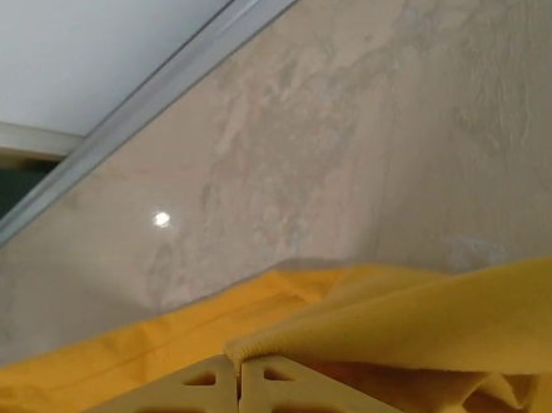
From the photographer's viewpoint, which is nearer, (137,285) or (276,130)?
(276,130)

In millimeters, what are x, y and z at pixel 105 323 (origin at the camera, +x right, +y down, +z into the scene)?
(-169, 116, 479)

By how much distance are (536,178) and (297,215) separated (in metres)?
0.140

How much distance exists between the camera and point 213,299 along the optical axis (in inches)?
14.42

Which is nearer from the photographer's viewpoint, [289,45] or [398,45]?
[398,45]

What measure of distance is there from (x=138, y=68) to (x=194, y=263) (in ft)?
0.861

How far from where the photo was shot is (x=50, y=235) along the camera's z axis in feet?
1.919

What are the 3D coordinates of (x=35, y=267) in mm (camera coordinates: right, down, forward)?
(-309, 78, 612)

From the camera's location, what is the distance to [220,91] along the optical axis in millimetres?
383

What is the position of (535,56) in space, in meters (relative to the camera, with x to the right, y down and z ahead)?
(0.118, -0.069, 0.232)

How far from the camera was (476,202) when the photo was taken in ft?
0.807

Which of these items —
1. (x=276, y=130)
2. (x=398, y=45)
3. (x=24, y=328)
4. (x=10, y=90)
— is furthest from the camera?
(x=24, y=328)

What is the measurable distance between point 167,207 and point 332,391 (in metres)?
0.360

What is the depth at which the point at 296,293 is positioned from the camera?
1.025 feet

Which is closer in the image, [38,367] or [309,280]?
[309,280]

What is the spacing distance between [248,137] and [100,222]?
8.85 inches

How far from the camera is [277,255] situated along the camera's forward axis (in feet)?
1.088

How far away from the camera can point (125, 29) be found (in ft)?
1.535

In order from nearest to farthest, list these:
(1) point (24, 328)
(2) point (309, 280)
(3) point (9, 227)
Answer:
1. (2) point (309, 280)
2. (1) point (24, 328)
3. (3) point (9, 227)

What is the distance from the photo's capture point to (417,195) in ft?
0.875

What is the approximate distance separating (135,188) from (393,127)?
268mm

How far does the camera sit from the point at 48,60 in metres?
0.488

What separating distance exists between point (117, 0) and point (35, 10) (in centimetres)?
7.2
